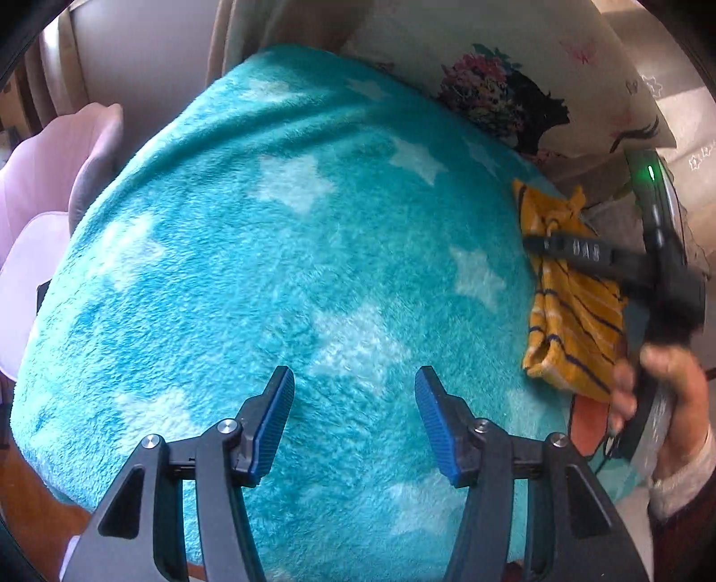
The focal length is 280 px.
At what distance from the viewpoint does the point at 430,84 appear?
0.799 feet

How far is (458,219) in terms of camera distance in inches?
8.05

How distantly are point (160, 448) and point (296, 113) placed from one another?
0.226 m

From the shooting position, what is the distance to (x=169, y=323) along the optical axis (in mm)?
116

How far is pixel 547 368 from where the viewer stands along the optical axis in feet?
0.529

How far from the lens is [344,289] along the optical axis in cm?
15.4

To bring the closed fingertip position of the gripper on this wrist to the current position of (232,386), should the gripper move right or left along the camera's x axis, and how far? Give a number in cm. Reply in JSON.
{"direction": "left", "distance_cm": 5.9}

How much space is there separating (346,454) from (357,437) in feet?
0.037

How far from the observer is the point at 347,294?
0.506 feet

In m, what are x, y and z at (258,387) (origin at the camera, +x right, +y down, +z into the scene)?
(-0.047, 0.043, 0.124)

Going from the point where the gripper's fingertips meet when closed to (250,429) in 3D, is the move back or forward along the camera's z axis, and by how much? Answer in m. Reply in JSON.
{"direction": "back", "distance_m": 0.055}

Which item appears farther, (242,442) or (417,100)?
(417,100)

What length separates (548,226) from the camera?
210 millimetres

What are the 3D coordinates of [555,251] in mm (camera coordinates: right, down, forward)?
(172, -41, 188)

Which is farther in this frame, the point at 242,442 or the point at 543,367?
the point at 543,367

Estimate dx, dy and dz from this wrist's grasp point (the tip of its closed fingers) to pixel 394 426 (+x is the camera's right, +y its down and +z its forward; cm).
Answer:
(2.2, 3.5, 1.0)

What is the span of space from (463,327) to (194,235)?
6.94 inches

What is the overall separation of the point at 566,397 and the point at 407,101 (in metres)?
0.350

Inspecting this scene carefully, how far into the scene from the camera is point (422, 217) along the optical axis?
191mm

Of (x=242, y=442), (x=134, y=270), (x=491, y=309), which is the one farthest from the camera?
(x=491, y=309)

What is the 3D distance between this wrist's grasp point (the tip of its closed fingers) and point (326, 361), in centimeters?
1.7

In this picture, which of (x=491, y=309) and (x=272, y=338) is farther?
(x=491, y=309)

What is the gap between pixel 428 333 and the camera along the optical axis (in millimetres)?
163

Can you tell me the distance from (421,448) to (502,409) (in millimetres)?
72

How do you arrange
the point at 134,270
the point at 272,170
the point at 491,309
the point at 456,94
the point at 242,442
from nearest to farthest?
the point at 242,442
the point at 134,270
the point at 272,170
the point at 491,309
the point at 456,94

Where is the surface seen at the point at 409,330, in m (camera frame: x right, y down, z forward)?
(0.032, 0.018, 0.159)

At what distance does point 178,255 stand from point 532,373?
0.248 m
